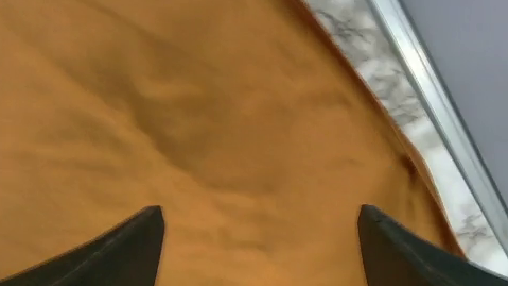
1. Sideways distance, fingertips to the cloth @ (130, 63)? Answer in millimetres. No need to be exact.
69 millimeters to the left.
2. Project the fingertip-to-cloth @ (130, 63) vector onto the approach axis: how long is it? Answer in millimetres. No need to be exact.
98 millimeters.
